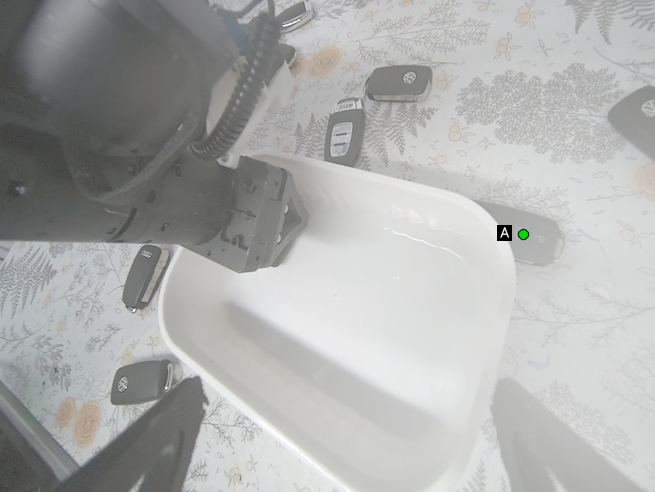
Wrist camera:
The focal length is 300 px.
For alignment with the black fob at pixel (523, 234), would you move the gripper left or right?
Right
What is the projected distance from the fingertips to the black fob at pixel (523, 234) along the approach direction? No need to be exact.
12 cm
